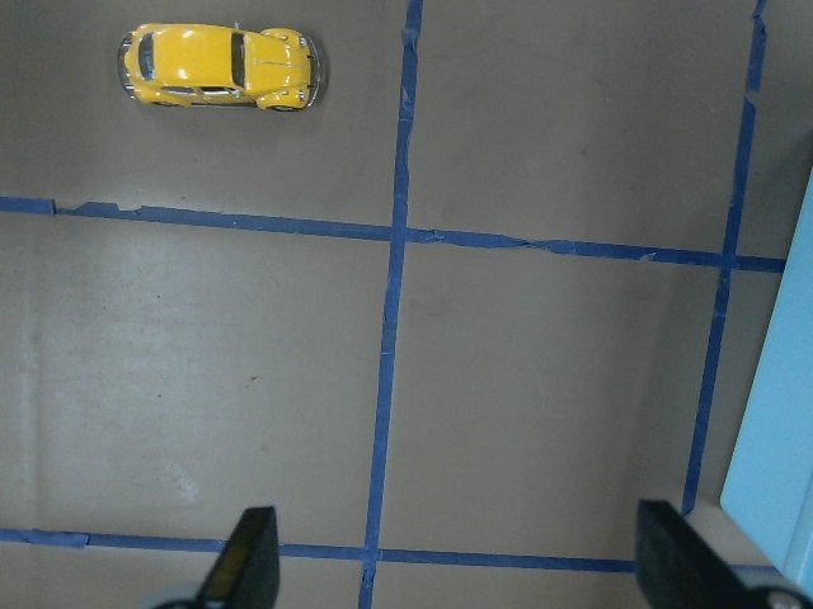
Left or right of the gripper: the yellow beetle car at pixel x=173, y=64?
left
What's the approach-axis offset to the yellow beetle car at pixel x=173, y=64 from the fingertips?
0.218 meters
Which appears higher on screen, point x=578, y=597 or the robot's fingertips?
the robot's fingertips
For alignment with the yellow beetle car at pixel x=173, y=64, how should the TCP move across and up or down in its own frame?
left 0.155 meters; up 0.181 meters
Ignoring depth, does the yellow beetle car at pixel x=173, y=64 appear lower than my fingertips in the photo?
no
